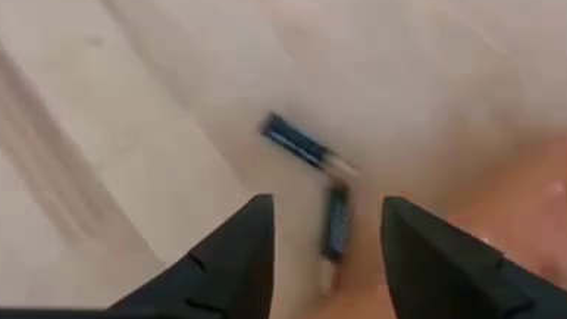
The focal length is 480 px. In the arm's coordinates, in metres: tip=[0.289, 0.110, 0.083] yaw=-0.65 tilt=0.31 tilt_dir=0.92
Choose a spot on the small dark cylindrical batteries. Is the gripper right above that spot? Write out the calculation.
Small dark cylindrical batteries: at (306, 146)
Going straight down, the gripper lands at: (312, 163)
Offset right in the picture ≈ -0.003 m
Offset up in the picture ≈ 0.007 m
Picture right, in the arm's axes = (cos(yaw), sin(yaw)) = (cos(-0.65), sin(-0.65)) = (0.796, -0.605)
Picture up, in the arm's axes = (-sin(yaw), cos(yaw)) = (0.605, 0.796)
Move = offset right × picture right + offset up × picture up = -0.003 × (0.796, -0.605) + 0.007 × (0.605, 0.796) = (0.002, 0.007) m
Target = tip + move = (0.289, 0.110) + (0.002, 0.007) = (0.291, 0.117) m
Length of the move = √(0.002² + 0.007²) = 0.007 m
Lined up (within 0.02 m)? 0.007 < 0.02, so yes
